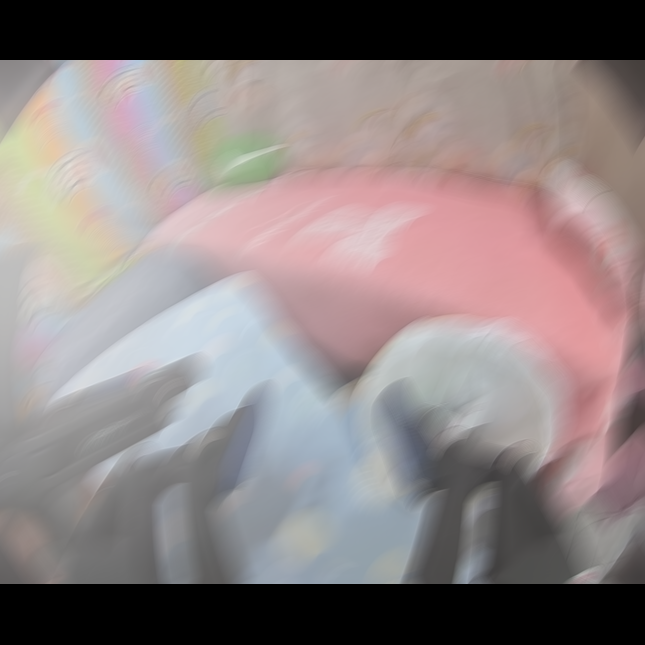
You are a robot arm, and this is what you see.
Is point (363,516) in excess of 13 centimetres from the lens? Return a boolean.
True
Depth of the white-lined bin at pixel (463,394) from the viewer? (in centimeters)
Roughly 37.1 centimetres.
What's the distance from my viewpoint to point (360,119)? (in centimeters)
Roughly 67.6 centimetres.
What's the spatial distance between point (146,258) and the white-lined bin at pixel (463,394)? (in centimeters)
Roughly 117.3 centimetres.
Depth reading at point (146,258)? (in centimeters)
Roughly 83.3 centimetres.
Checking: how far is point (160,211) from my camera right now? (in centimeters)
Roughly 83.1 centimetres.
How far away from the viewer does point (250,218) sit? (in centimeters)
Roughly 66.8 centimetres.
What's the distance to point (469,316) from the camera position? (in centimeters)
Roughly 30.7 centimetres.
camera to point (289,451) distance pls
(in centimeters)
Roughly 25.2 centimetres.
